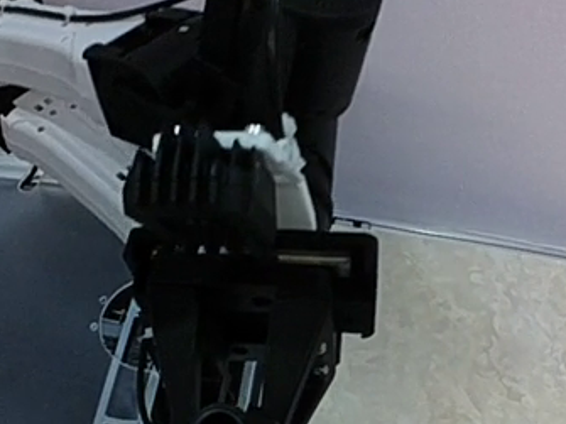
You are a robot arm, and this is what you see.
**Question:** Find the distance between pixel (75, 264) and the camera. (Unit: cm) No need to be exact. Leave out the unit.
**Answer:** 56

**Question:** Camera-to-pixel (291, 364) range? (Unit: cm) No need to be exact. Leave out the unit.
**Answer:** 20

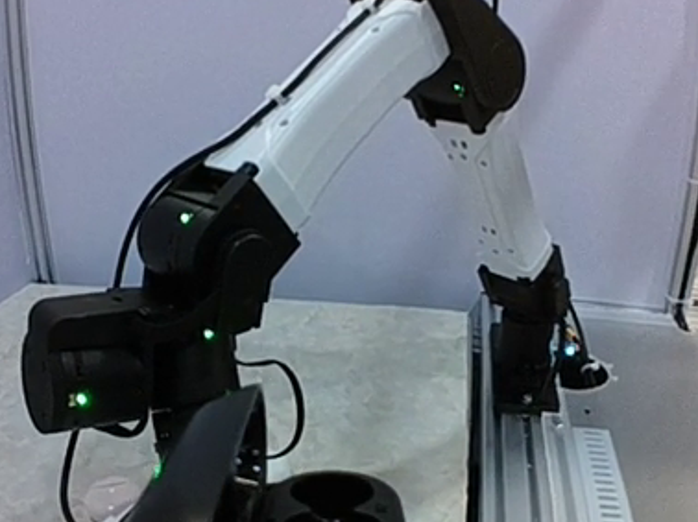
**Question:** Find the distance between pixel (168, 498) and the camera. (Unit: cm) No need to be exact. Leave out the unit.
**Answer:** 8

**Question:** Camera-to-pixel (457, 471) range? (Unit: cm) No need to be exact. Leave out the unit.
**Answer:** 52

